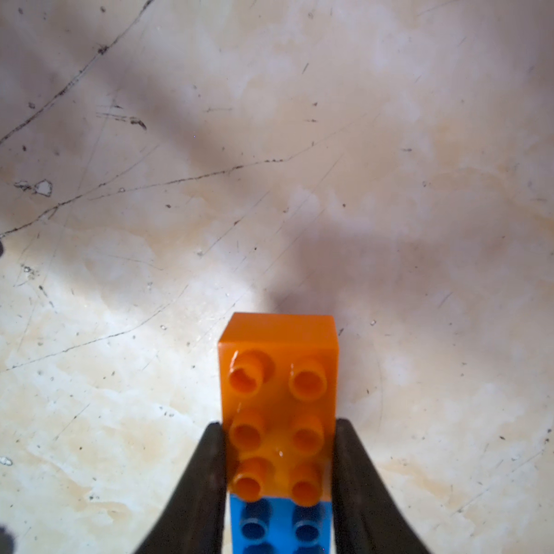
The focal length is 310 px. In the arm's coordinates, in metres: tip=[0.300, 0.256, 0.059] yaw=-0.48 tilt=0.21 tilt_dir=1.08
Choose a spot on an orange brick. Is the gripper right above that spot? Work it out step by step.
Orange brick: pixel (277, 352)
Going straight down, the gripper lands at: (276, 450)
Gap right in the image ≈ 0.000 m
Gap up in the image ≈ 0.034 m
Image right, in the arm's axes = (cos(yaw), sin(yaw)) = (cos(-0.48), sin(-0.48)) = (0.887, -0.462)
Image up, in the arm's axes = (-sin(yaw), cos(yaw)) = (0.462, 0.887)
Move = gap right × image right + gap up × image up = 0.000 × (0.887, -0.462) + 0.034 × (0.462, 0.887) = (0.016, 0.030) m
Target = tip + move = (0.300, 0.256) + (0.016, 0.030) = (0.316, 0.286) m
Length of the move = √(0.016² + 0.030²) = 0.034 m
Lined up (within 0.02 m)? 0.034 ≥ 0.02, so no
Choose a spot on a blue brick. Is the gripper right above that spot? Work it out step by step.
Blue brick: pixel (274, 527)
Going straight down, the gripper lands at: (276, 450)
Gap right in the image ≈ -0.001 m
Gap up in the image ≈ -0.017 m
Image right, in the arm's axes = (cos(yaw), sin(yaw)) = (cos(-0.48), sin(-0.48)) = (0.887, -0.462)
Image up, in the arm's axes = (-sin(yaw), cos(yaw)) = (0.462, 0.887)
Move = gap right × image right + gap up × image up = -0.001 × (0.887, -0.462) + (-0.017) × (0.462, 0.887) = (-0.009, -0.015) m
Target = tip + move = (0.300, 0.256) + (-0.009, -0.015) = (0.291, 0.241) m
Length of the move = √((-0.009)² + (-0.015)²) = 0.017 m
Lined up (within 0.02 m)? 0.017 < 0.02, so yes
